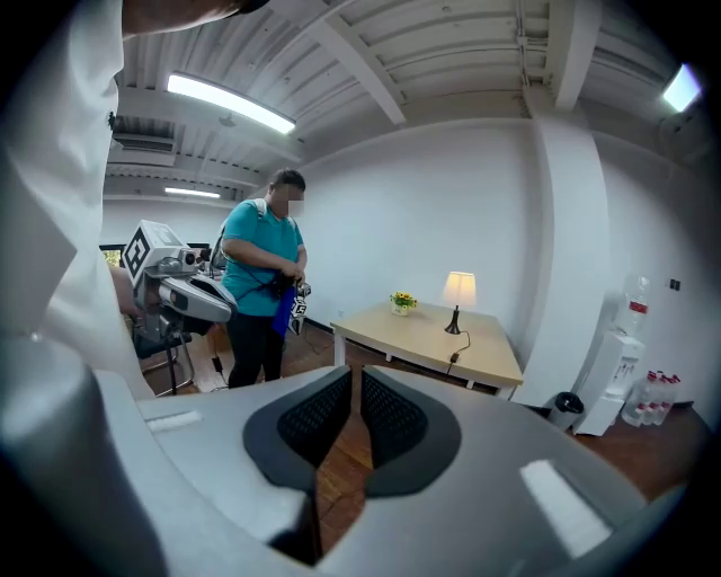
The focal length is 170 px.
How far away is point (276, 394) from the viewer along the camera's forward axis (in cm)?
6.9

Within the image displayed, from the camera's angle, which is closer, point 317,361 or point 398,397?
point 398,397

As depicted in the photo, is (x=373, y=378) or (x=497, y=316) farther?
(x=497, y=316)

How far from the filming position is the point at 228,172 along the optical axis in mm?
2563

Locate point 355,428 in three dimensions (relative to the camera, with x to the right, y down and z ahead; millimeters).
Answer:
(-40, 1042, 1010)

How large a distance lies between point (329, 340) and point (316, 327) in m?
0.467

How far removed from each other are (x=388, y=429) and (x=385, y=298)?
1.762 m

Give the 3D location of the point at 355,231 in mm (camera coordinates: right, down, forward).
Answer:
(-67, -635, 1980)

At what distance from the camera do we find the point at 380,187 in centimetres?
174.5

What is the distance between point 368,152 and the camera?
1767mm

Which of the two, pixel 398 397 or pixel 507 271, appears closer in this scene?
pixel 398 397

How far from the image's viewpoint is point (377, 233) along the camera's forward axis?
181.1 centimetres

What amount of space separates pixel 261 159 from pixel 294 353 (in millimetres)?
3498

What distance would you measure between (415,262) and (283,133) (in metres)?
2.564

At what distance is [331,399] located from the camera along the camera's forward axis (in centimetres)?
8.3

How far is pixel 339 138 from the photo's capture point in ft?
6.231

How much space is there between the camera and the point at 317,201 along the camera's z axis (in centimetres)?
232.3

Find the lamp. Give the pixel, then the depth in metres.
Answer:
(460, 290), 0.818 metres
